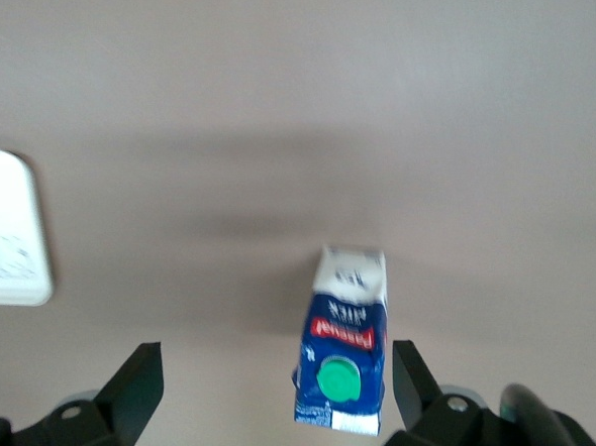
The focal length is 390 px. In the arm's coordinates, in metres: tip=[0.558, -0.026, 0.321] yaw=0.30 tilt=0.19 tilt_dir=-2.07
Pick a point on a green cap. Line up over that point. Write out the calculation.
Green cap: at (337, 377)
Going straight down, the gripper lands at: (328, 189)
Offset right in the image ≈ 0.021 m
Offset up in the image ≈ -0.114 m
Image right, in the arm's axes = (cos(yaw), sin(yaw)) = (cos(0.30), sin(0.30)) = (0.955, 0.296)
Image up, in the arm's axes = (-sin(yaw), cos(yaw)) = (-0.296, 0.955)
Move = offset right × image right + offset up × image up = 0.021 × (0.955, 0.296) + (-0.114) × (-0.296, 0.955) = (0.054, -0.103) m
New position = tip + move = (0.558, -0.026) + (0.054, -0.103) = (0.612, -0.129) m
Length of the move = √(0.054² + (-0.103)²) = 0.116 m
Lined up before the move (within 0.02 m)? 0.116 ≥ 0.02, so no
